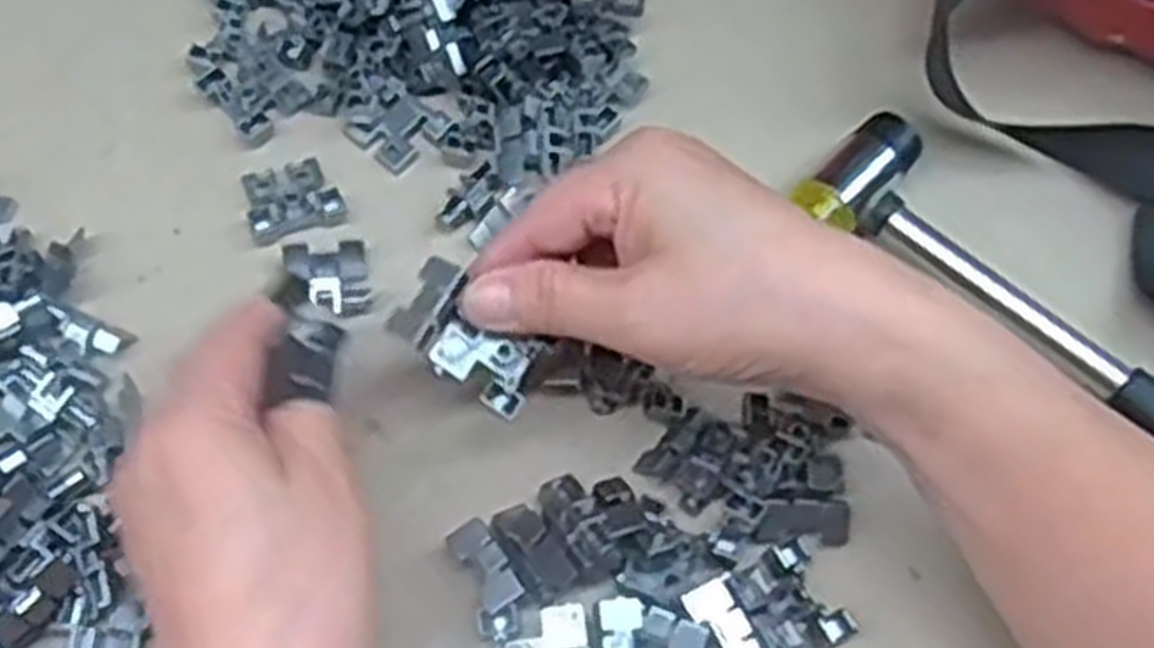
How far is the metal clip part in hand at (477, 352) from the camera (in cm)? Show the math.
Endpoints: (414, 295), (526, 398)
True size ≈ 4.5 cm
Size in the image = √((526 - 414)² + (398 - 295)²) = 152 px
Focal length ≈ 1240 px
Distance from the camera = focal length · true size / size in the image = 1240 · 4.5 / 152 = 36.7 cm
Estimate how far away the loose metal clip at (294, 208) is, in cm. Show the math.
Endpoints: (246, 221), (342, 195)
True size ≈ 3.5 cm
Size in the image = √((342 - 246)² + (221 - 195)²) = 99 px
Distance from the camera = focal length · true size / size in the image = 1240 · 3.5 / 99 = 43.8 cm
